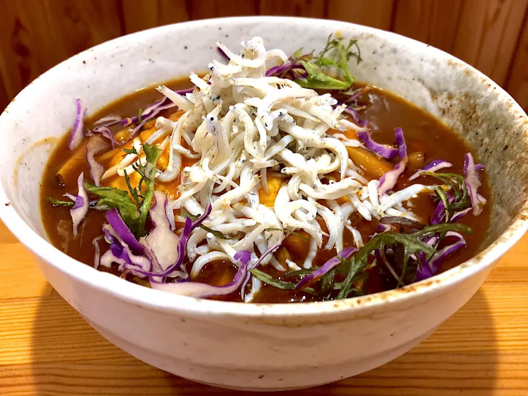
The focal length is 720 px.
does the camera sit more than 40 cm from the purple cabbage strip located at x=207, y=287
no
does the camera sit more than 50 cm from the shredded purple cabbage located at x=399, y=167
no
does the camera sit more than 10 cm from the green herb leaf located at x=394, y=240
yes
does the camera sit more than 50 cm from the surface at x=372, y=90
no
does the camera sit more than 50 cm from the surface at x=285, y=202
no
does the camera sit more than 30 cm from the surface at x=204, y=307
no
